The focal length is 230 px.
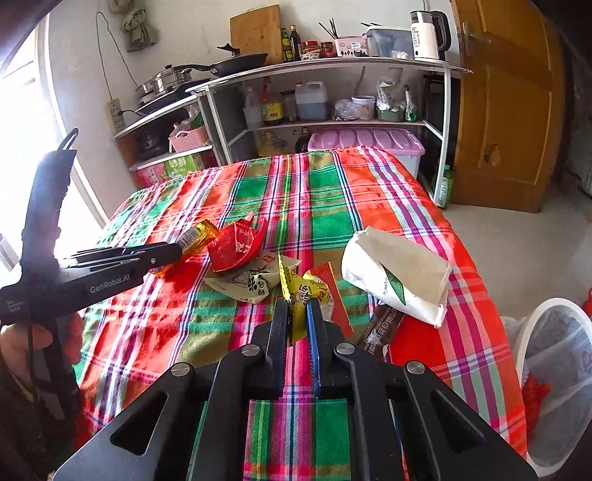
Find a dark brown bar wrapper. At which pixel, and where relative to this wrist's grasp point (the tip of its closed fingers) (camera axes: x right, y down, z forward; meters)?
(381, 326), offset (0.059, 0.016, 0.013)

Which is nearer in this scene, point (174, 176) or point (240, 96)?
point (240, 96)

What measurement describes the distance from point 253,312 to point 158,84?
132.1 cm

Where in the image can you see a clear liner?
(555, 370)

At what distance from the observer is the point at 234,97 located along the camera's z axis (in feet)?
3.247

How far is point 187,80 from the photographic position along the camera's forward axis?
87.6cm

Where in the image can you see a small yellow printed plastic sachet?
[296,296]

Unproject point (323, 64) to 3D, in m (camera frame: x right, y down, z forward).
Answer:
(0.111, -0.715, 0.663)

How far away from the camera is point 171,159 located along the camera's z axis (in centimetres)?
106.8

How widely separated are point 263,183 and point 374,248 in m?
0.233

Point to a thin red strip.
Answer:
(339,296)

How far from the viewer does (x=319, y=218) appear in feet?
0.835

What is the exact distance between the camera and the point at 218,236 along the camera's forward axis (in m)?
0.235

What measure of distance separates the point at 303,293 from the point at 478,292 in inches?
6.11

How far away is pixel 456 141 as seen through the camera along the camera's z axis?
0.800 meters

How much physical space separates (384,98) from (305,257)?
1049 millimetres

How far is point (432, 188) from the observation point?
97.1 cm

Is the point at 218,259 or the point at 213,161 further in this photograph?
the point at 213,161

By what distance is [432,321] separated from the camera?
10.5 cm

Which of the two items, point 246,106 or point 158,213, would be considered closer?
point 158,213

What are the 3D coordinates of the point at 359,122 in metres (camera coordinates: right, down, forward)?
(0.328, -0.635, 0.985)
